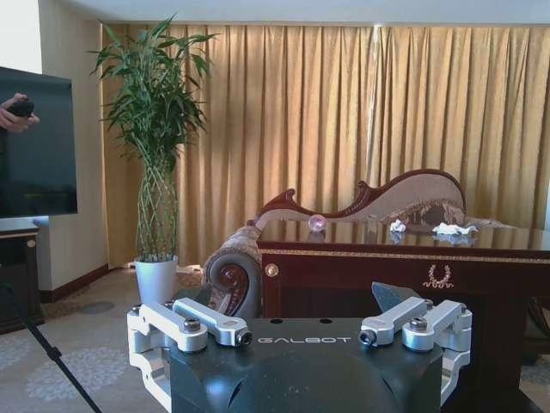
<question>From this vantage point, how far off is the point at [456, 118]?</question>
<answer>about 311 centimeters</answer>
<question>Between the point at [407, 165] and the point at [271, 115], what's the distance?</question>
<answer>about 136 centimeters</answer>
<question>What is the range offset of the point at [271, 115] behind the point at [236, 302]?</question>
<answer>about 130 centimeters</answer>
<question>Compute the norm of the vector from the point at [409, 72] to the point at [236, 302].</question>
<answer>about 259 centimeters</answer>
